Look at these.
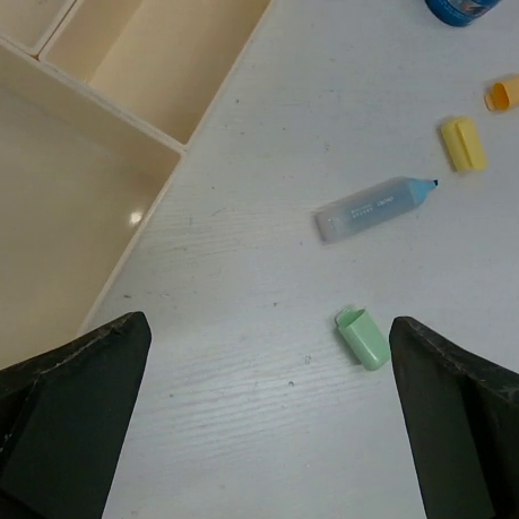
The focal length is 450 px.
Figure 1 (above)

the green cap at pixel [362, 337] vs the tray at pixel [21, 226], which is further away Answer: The green cap.
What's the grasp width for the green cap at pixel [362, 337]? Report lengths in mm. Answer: 25 millimetres.
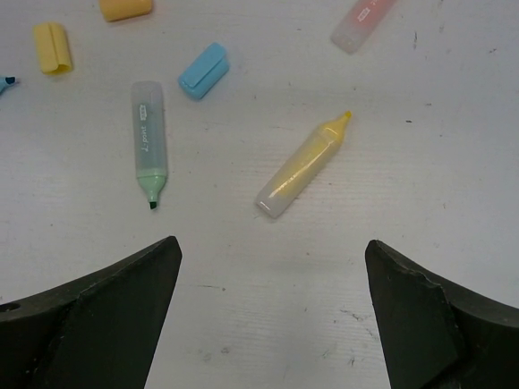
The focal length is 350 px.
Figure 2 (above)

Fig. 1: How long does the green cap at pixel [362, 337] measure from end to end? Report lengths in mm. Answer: 48 millimetres.
